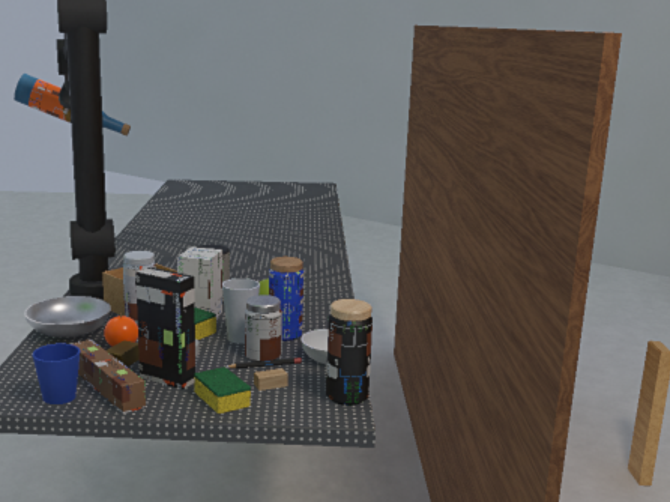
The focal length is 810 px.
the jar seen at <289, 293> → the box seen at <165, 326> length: 0.28 meters
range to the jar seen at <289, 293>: 1.46 meters
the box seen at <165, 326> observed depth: 1.25 meters
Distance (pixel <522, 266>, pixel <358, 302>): 0.30 meters
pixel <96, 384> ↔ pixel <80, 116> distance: 0.57 meters
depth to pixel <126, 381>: 1.19 meters
